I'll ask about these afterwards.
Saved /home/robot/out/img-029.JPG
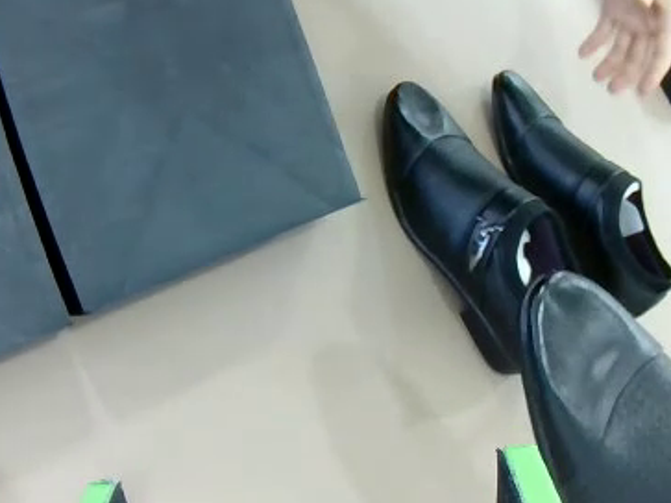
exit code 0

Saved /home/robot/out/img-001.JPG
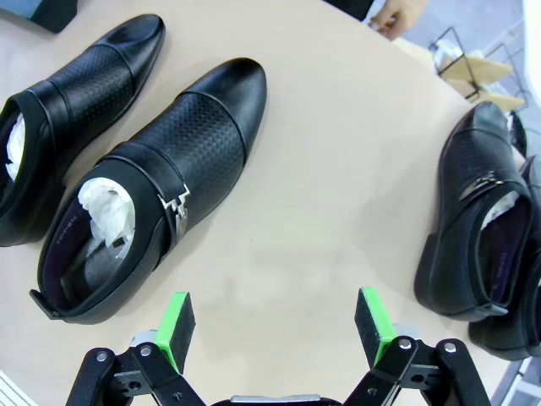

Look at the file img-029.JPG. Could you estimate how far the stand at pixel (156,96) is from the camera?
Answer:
39.9 cm
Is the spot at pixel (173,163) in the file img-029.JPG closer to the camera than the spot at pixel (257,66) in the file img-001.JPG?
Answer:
no
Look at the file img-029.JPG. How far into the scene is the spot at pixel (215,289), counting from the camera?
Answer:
47.1 cm
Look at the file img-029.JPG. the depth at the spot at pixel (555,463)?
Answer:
29.5 cm
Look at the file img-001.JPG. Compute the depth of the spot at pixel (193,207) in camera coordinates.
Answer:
22.1 cm
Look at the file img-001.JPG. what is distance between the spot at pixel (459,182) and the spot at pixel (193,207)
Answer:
24.8 cm
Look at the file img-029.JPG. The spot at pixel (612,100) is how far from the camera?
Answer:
78.7 cm
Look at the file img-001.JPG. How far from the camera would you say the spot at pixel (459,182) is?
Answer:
26.4 cm
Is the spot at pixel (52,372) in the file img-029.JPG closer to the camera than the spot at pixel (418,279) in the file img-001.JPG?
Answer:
no
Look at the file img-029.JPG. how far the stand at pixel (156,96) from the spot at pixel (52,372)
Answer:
18.7 cm
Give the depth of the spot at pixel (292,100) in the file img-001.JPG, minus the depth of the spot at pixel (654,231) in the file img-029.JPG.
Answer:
-44.3 cm
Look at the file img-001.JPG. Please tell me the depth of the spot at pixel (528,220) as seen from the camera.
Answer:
22.2 cm
